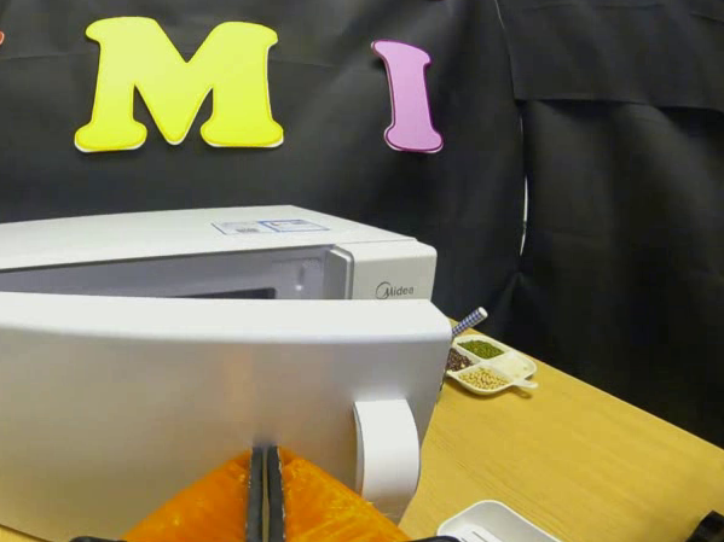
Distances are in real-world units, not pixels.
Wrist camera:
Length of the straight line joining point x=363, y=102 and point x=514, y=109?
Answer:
46.0 centimetres
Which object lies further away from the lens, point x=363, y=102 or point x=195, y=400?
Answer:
point x=363, y=102
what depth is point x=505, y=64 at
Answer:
83.6 centimetres
